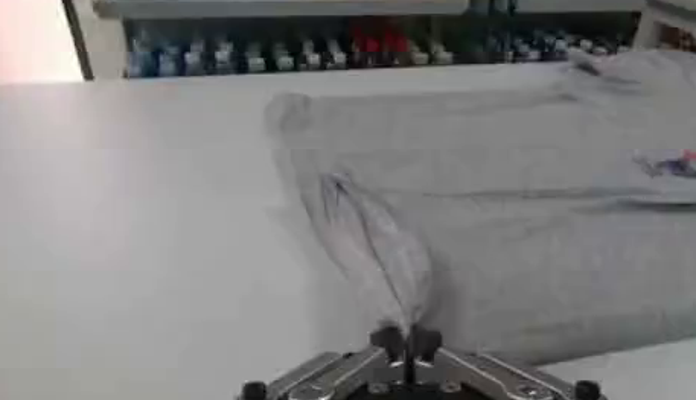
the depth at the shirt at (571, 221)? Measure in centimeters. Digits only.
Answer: 29.2
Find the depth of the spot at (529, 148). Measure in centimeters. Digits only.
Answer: 37.2
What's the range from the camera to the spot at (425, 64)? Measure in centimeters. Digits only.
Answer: 133.2
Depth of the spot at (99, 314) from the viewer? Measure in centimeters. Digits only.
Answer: 22.1
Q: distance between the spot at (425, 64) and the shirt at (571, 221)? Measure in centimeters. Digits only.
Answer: 110.7
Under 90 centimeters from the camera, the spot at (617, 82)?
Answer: yes
